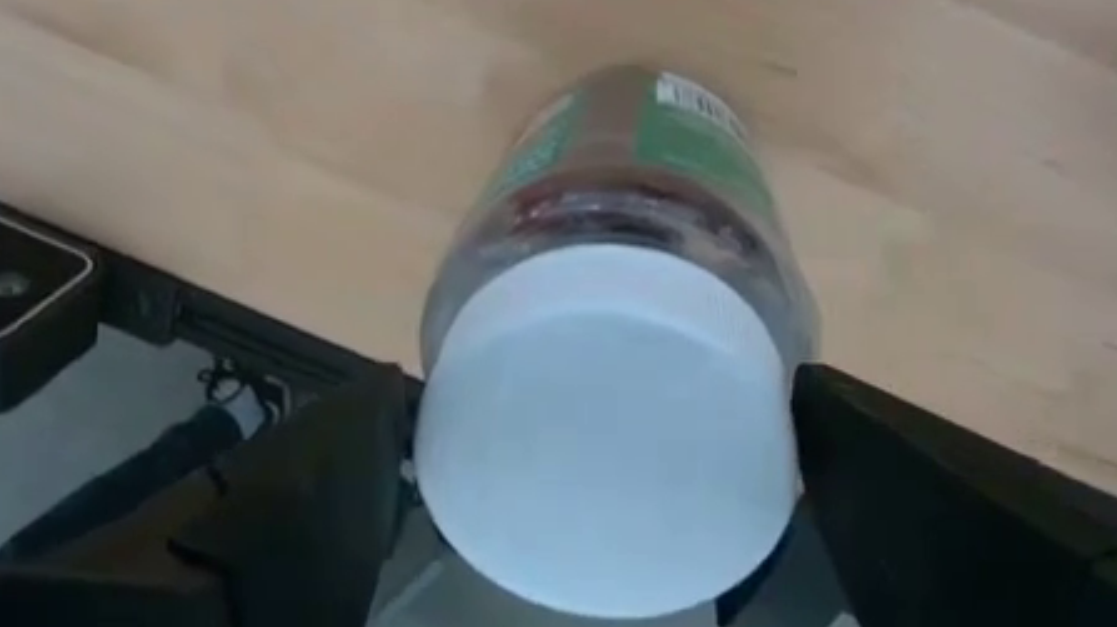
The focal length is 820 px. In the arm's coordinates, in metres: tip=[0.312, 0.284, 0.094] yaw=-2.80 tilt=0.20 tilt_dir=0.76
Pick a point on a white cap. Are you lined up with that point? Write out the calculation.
White cap: pixel (605, 453)
Going straight down, the gripper lands at: (609, 394)
Gap right in the picture ≈ 0.001 m
Gap up in the picture ≈ 0.003 m
Picture right, in the arm's axes = (cos(yaw), sin(yaw)) = (cos(-2.80), sin(-2.80)) = (-0.942, -0.335)
Picture up, in the arm's axes = (-sin(yaw), cos(yaw)) = (0.335, -0.942)
Move = gap right × picture right + gap up × picture up = 0.001 × (-0.942, -0.335) + 0.003 × (0.335, -0.942) = (0.000, -0.003) m
New position = tip + move = (0.312, 0.284) + (0.000, -0.003) = (0.312, 0.281) m
Distance to move = √(0.000² + (-0.003)²) = 0.003 m
Lined up (within 0.02 m)? 0.003 < 0.02, so yes
